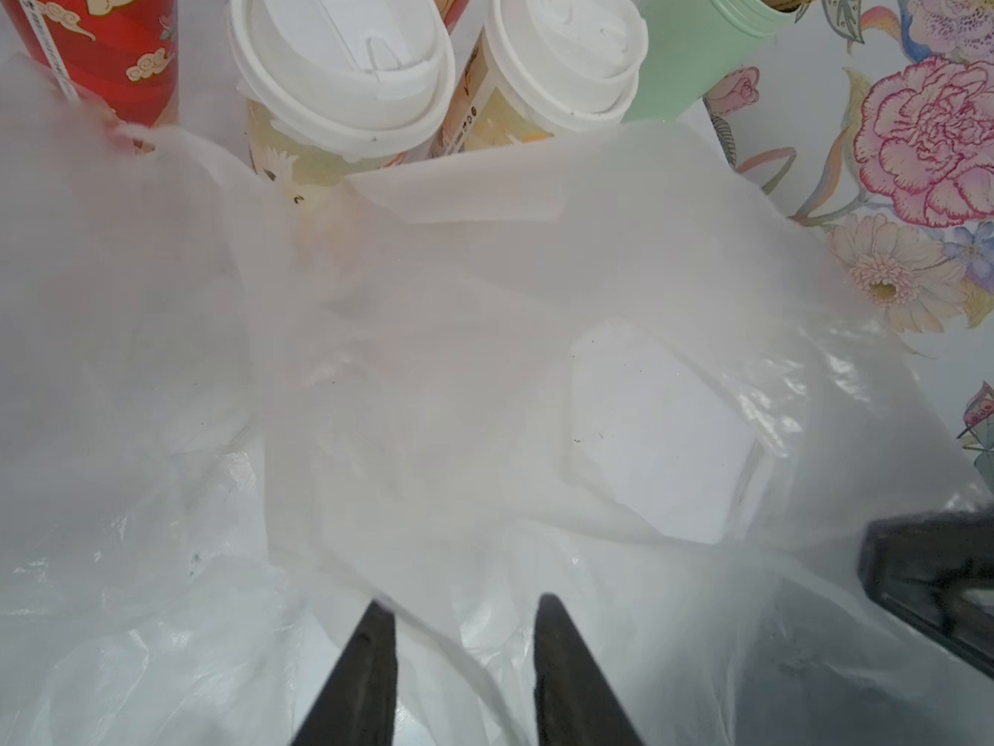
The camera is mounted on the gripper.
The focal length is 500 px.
What movement along the gripper's own three axes takes its tips to the white-lidded cup near column 344, row 57?
Answer: 0.045 metres to the left, 0.093 metres up, 0.144 metres forward.
